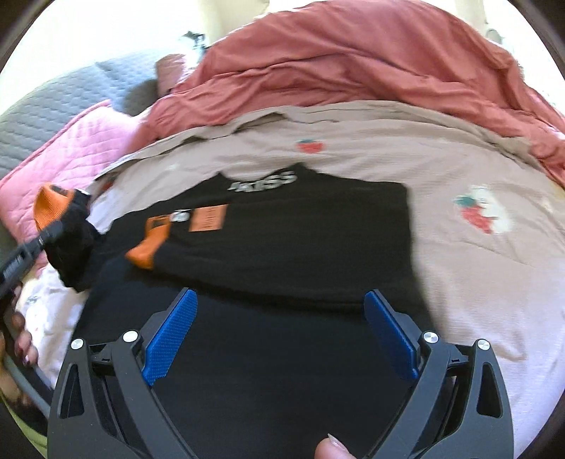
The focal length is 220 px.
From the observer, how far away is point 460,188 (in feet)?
0.740

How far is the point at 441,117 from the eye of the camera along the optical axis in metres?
0.319

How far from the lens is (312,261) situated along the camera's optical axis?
202 mm

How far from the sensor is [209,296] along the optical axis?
0.652ft

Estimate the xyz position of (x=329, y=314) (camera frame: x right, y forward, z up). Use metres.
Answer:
(0.040, 0.164, -0.066)

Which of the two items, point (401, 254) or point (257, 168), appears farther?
point (257, 168)

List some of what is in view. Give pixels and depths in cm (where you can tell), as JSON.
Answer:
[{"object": "pink quilted pillow", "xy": [67, 155]}, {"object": "small black sweater", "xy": [283, 233], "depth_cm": 23.5}, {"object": "pale bedsheet", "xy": [477, 254]}, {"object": "red blanket", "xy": [371, 60], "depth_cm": 36.4}, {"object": "grey quilt", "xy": [64, 102]}]

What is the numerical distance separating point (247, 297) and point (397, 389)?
0.491 feet

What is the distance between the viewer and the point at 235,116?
1.595ft

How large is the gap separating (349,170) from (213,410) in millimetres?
328

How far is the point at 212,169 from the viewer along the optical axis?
0.380 metres

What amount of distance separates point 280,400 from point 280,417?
0.046 ft

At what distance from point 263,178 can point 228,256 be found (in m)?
0.136

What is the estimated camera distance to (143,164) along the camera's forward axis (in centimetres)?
47.2

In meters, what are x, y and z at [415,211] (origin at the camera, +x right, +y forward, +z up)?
(0.164, 0.226, 0.026)

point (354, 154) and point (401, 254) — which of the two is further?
point (354, 154)

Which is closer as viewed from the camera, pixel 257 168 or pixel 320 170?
pixel 320 170

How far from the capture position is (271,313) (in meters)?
0.174
